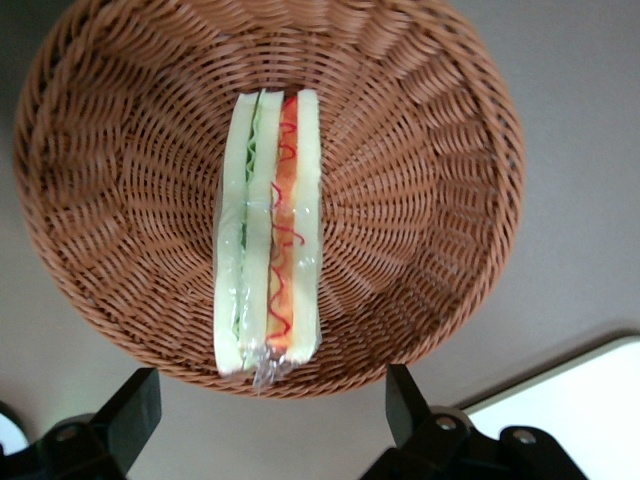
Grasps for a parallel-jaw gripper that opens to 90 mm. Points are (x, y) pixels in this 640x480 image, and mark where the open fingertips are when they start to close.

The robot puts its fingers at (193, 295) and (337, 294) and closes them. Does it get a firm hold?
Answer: Yes

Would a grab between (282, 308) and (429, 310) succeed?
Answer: No

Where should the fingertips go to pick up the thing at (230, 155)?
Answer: [[184, 289], [346, 288]]

